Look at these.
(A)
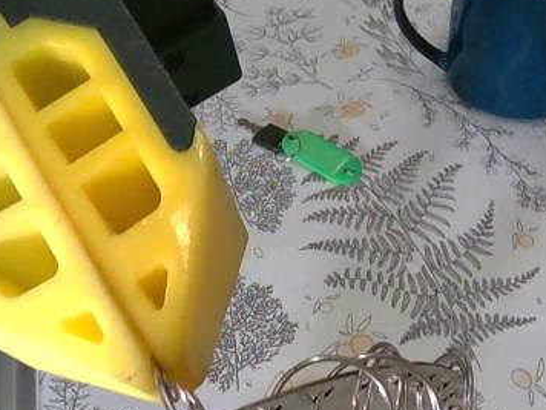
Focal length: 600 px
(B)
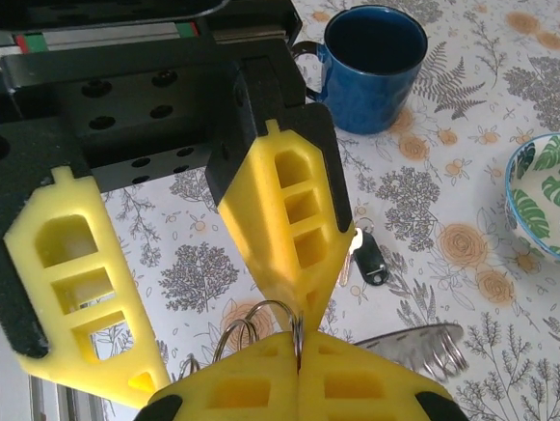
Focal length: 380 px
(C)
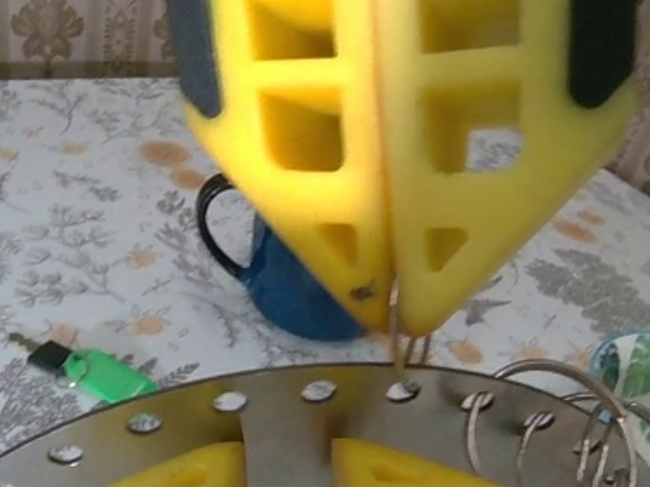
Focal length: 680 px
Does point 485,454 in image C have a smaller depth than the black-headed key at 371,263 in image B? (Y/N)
Y

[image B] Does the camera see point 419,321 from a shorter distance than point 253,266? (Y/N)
N

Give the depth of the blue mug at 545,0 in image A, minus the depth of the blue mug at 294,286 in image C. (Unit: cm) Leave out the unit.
-7.0

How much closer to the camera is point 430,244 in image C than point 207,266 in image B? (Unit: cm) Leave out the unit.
23.7

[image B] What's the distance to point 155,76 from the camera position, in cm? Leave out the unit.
9.5

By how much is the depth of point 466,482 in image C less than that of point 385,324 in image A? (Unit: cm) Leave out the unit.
19.3

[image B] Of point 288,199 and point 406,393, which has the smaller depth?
point 406,393

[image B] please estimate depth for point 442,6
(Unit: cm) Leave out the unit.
46.9

